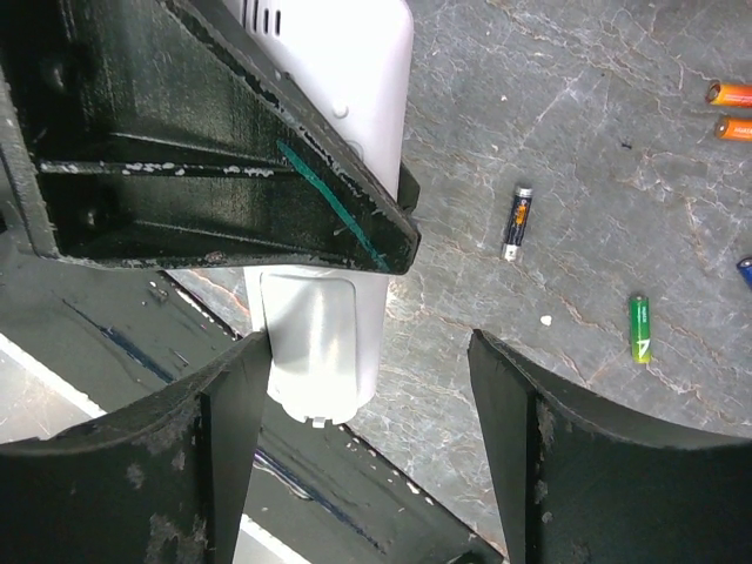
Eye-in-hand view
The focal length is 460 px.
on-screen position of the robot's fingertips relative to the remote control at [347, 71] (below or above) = below
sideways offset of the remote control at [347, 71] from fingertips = left by 3 mm
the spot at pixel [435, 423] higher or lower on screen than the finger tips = lower
